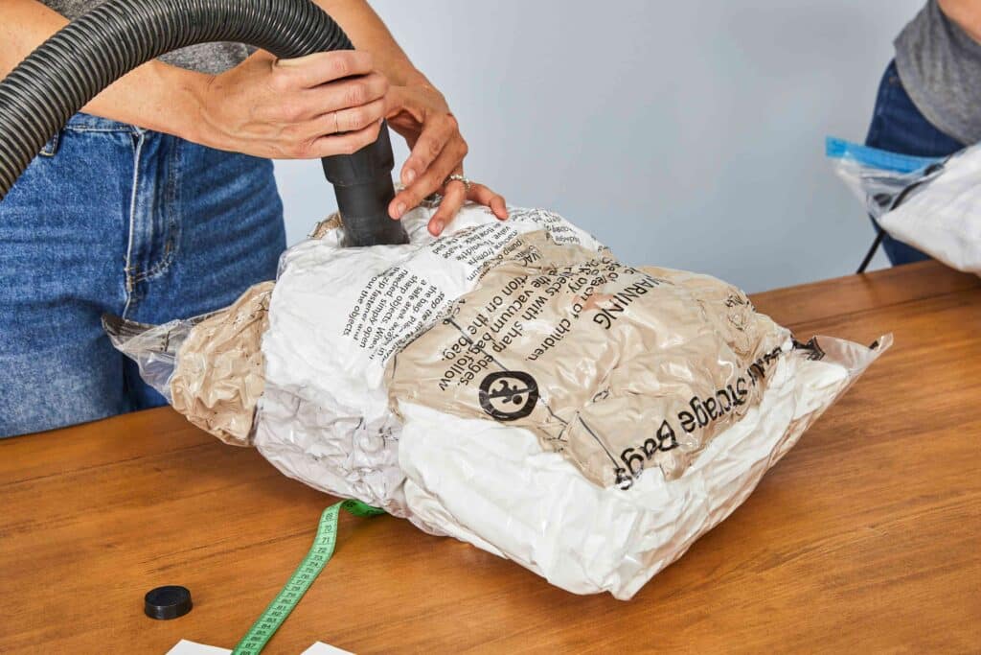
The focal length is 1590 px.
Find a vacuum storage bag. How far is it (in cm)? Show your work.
Position in the image: (507, 387)
Edge pixels: (119, 340), (808, 423)
Size in pixels = √((808 − 119)² + (423 − 340)²) = 694 px
Actual size ≈ 58.0 cm
Depth = focal length × actual size ÷ size in pixels = 1590 × 58.0 ÷ 694 = 132.9 cm
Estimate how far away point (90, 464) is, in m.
1.51
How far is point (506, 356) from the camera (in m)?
1.31
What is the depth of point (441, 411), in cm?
130.7
